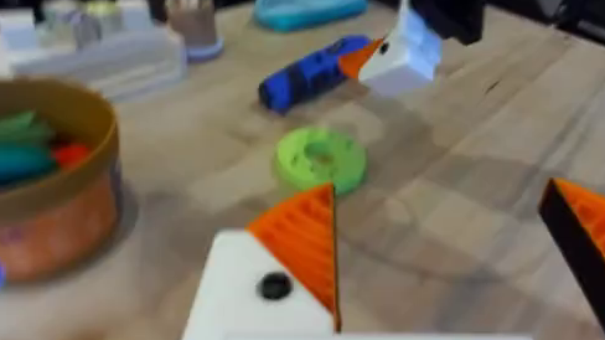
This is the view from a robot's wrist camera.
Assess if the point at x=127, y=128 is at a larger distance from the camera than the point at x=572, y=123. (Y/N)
N
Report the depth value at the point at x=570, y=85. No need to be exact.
66 cm
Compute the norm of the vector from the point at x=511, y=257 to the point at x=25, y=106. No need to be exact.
41 cm
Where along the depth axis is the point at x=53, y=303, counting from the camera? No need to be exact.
31 cm
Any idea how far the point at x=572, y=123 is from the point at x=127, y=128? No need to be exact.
54 cm
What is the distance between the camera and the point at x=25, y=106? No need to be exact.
35 cm
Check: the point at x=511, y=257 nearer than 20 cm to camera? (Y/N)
N
